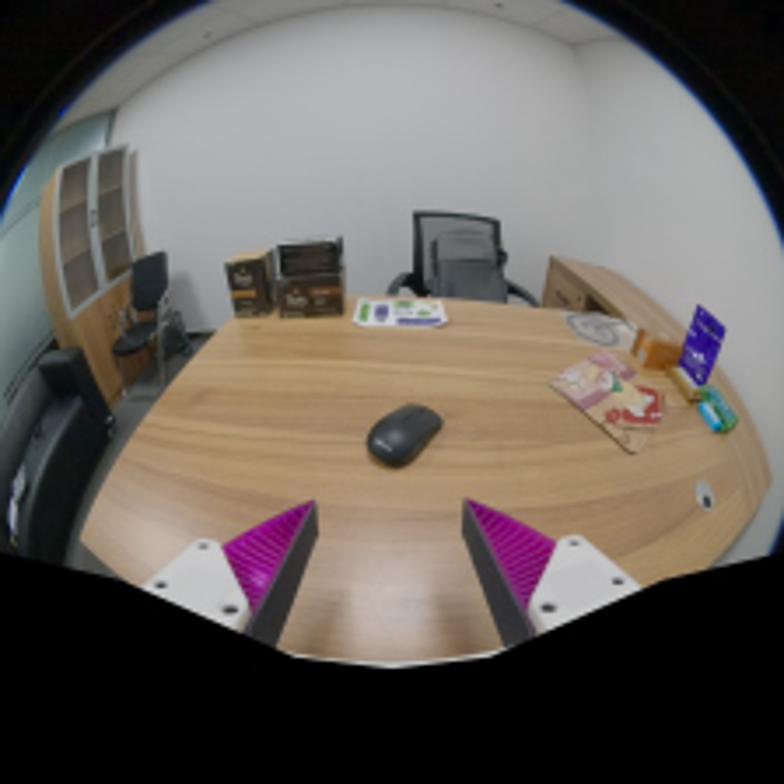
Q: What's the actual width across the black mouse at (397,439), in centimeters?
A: That'd be about 5.4 cm.
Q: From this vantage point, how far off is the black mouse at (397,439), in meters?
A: 0.346 m from the camera.
